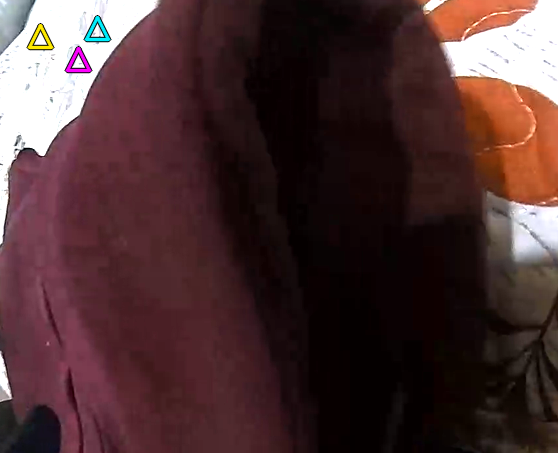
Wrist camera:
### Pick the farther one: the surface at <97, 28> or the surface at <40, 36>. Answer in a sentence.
Of the pair the surface at <97, 28> and the surface at <40, 36>, the one farther out is the surface at <40, 36>.

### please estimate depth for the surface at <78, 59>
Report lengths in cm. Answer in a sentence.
The surface at <78, 59> sits 34.4 cm from the camera.

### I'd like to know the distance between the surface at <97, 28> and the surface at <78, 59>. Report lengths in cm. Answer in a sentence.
The Euclidean distance from the surface at <97, 28> to the surface at <78, 59> measures 4.5 cm.

